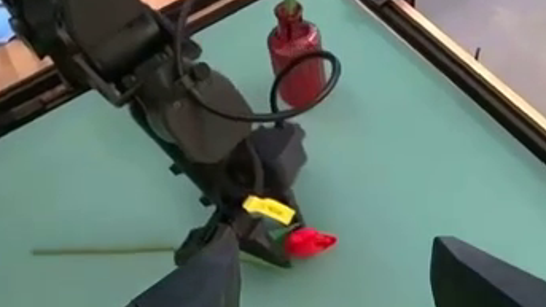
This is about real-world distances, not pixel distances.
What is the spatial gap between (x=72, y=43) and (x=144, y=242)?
23.9 centimetres

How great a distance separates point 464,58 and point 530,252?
247 mm

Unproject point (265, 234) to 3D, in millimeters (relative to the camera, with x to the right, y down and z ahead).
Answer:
(-7, 76, 480)

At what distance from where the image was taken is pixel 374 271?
0.50 meters

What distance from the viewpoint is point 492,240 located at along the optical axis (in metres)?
0.50

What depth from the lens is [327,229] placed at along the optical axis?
0.53 metres

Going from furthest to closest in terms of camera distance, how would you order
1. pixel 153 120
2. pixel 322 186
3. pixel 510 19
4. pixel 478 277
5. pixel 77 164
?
pixel 510 19, pixel 77 164, pixel 322 186, pixel 153 120, pixel 478 277

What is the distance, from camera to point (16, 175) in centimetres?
63.1

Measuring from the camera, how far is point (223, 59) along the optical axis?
68.5 cm

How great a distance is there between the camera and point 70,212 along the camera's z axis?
59.3 cm

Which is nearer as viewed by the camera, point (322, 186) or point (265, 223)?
point (265, 223)

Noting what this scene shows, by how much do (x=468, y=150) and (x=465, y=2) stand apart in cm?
153.3

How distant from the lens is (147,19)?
418 millimetres

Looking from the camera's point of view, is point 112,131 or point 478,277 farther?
point 112,131

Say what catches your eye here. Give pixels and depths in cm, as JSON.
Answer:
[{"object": "red tulip", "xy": [311, 242], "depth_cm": 49.8}]

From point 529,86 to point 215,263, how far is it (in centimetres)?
178.4

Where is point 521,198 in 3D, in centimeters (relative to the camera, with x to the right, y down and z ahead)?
(25.6, 4.6, 51.6)

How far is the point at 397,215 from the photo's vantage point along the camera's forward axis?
1.738ft
